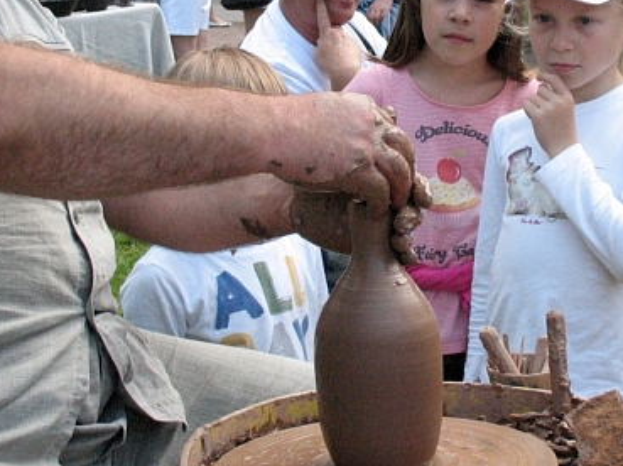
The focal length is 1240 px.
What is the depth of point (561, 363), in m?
2.195
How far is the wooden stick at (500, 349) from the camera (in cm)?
238.1
